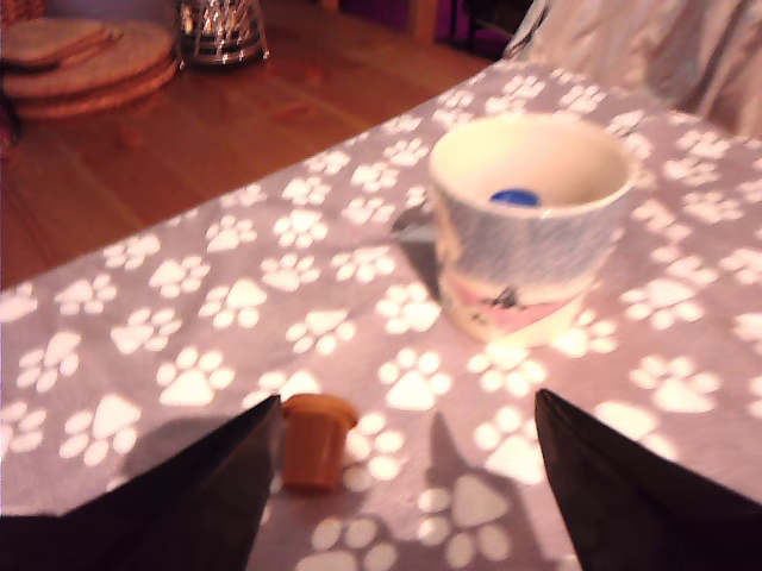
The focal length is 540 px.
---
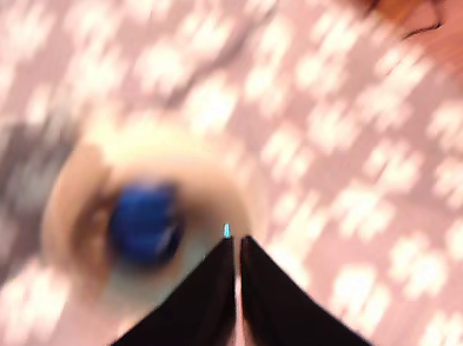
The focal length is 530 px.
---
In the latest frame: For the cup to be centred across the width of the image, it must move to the right.
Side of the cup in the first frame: right.
